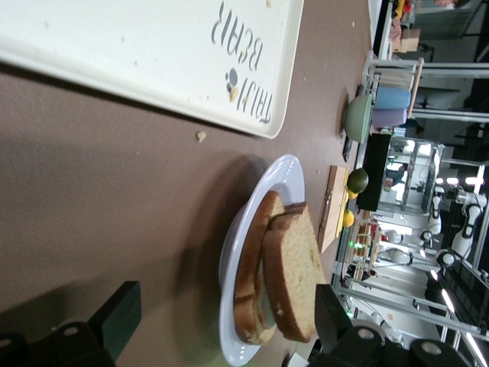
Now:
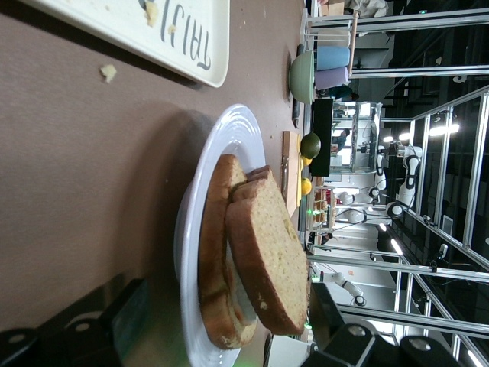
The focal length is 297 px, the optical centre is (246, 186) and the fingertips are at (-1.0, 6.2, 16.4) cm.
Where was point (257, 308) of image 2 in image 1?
[275, 313]
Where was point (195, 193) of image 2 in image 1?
[245, 218]
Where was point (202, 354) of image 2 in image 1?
[229, 342]
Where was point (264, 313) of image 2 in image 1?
[280, 318]
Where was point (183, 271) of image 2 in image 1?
[227, 274]
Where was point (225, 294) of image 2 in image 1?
[253, 299]
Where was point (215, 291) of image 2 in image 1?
[246, 295]
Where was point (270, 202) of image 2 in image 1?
[300, 234]
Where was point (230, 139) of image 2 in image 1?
[277, 180]
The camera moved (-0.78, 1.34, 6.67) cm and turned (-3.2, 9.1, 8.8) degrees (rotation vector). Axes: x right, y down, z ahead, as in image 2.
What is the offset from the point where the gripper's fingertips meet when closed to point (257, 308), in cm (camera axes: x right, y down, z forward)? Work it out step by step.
In image 1: (275, 313)
Lens distortion: small
With the camera's turn undone = (275, 313) rotated by (3.2, -9.1, -8.8) degrees = (245, 291)
Shift in y = 291 - 308 = -17 px
Pixels from centre = 291 - 186 = 105 px
Depth = (focal length · move down - pixels from centre · move ahead) / shift = (297 · 1.34 - 105 · 6.67) / (-17) = (397.98 - 700.35) / (-17) = -302.37 / (-17) = 17.8 cm
Right of the camera = (x - centre x) · depth / focal length = (257 - 246) · 17.8 / 297 = 0.7 cm
Down from the camera = (y - centre y) · depth / focal length = (308 - 186) · 17.8 / 297 = 7.3 cm
From the fingertips = (right, down, depth) - fingertips = (0.7, 7.3, 17.8) - (-1.0, 6.2, 16.4) = (1.7, 1.1, 1.4) cm
If I closed now, would that point be between the fingertips? maybe
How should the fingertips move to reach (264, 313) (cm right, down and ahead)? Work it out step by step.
In image 1: (280, 318)
Lens distortion: small, but the point shifts too little to triangulate reliably
Depth by eye ≈ 18.7 cm
Right of the camera = (x - centre x) · depth / focal length = (264 - 246) · 18.7 / 297 = 1.1 cm
Down from the camera = (y - centre y) · depth / focal length = (313 - 186) · 18.7 / 297 = 8.0 cm
From the fingertips = (right, down, depth) - fingertips = (1.1, 8.0, 18.7) - (-1.0, 6.2, 16.4) = (2.1, 1.8, 2.3) cm
If I closed now, would that point be between the fingertips? no
